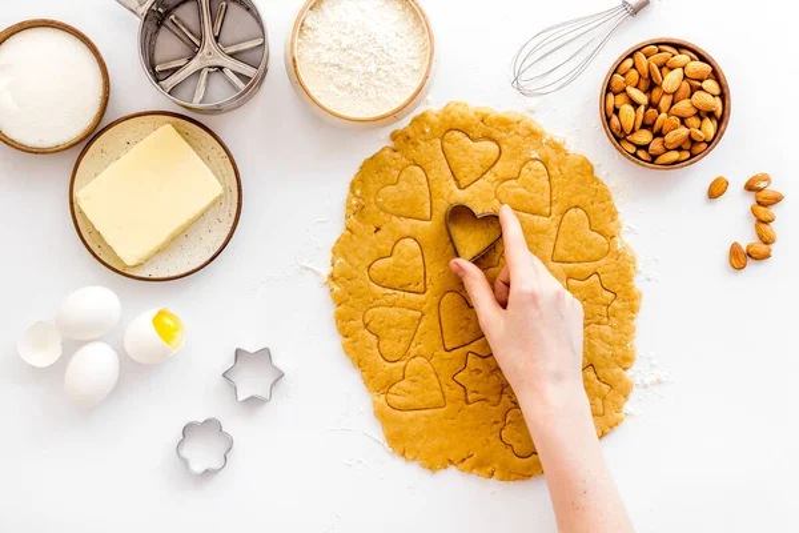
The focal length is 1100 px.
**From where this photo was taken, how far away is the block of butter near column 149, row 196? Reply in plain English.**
The distance from the camera to the block of butter near column 149, row 196 comes out to 0.883 m.

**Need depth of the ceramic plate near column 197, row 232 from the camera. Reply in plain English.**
The estimated depth of the ceramic plate near column 197, row 232 from the camera is 0.902 m.

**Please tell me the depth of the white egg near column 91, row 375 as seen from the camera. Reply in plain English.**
The white egg near column 91, row 375 sits 0.876 m from the camera.

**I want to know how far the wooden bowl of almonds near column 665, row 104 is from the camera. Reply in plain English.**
Judging by eye, the wooden bowl of almonds near column 665, row 104 is 0.896 m from the camera.

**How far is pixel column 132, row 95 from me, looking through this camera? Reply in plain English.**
In this image, the depth of pixel column 132, row 95 is roughly 0.915 m.

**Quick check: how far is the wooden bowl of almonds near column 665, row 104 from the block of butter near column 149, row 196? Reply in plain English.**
distance from the wooden bowl of almonds near column 665, row 104 to the block of butter near column 149, row 196 is roughly 0.425 m

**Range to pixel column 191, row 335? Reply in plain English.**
The image puts pixel column 191, row 335 at a depth of 0.924 m.

